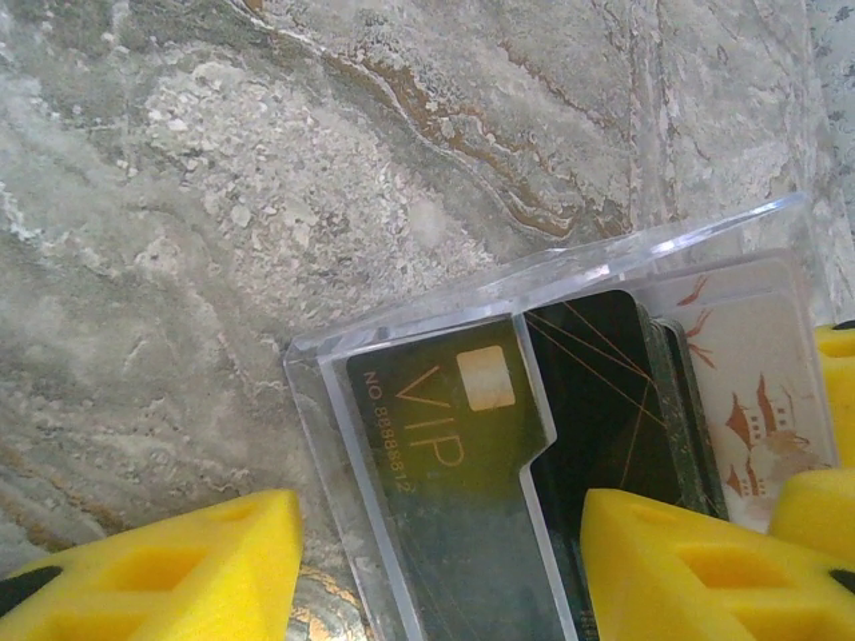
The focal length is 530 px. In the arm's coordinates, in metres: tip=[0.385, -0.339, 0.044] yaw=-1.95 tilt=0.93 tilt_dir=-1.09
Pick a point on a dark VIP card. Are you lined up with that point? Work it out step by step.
Dark VIP card: pixel (446, 401)
Going straight down, the gripper lands at: (431, 516)
Offset right in the picture ≈ -0.002 m
Offset up in the picture ≈ 0.021 m
Picture right, in the arm's axes = (cos(yaw), sin(yaw)) = (cos(-1.95), sin(-1.95)) = (-0.370, -0.929)
Picture up, in the arm's axes = (-sin(yaw), cos(yaw)) = (0.929, -0.370)
Move = offset right × picture right + offset up × picture up = -0.002 × (-0.370, -0.929) + 0.021 × (0.929, -0.370) = (0.020, -0.006) m
Goal = tip + move = (0.385, -0.339) + (0.020, -0.006) = (0.405, -0.345) m
Length of the move = √(0.020² + (-0.006)²) = 0.021 m
Lined up (within 0.02 m)? 0.021 ≥ 0.02, so no
